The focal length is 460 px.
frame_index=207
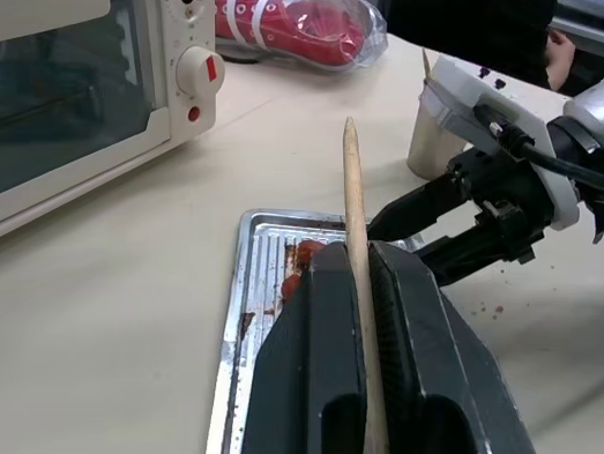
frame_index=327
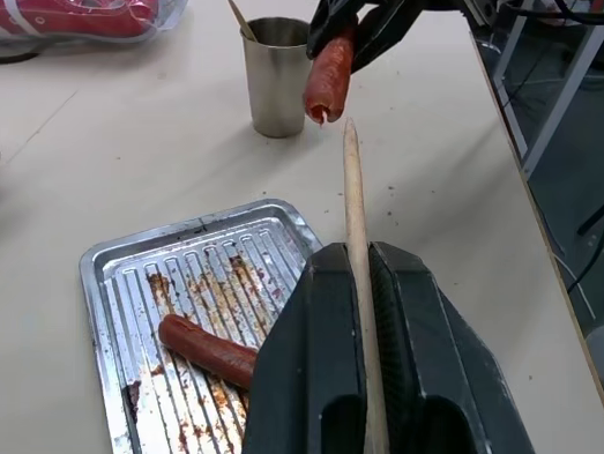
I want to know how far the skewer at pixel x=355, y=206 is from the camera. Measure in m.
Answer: 0.113 m
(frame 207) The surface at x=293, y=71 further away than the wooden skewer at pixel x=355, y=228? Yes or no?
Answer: Yes
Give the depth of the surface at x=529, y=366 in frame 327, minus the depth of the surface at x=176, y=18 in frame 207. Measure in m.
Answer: -0.059 m
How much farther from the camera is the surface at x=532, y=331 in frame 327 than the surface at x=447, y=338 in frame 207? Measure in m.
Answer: 0.206 m
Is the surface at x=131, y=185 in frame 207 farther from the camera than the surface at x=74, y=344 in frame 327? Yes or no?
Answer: Yes
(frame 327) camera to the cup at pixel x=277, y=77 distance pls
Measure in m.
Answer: 0.364 m
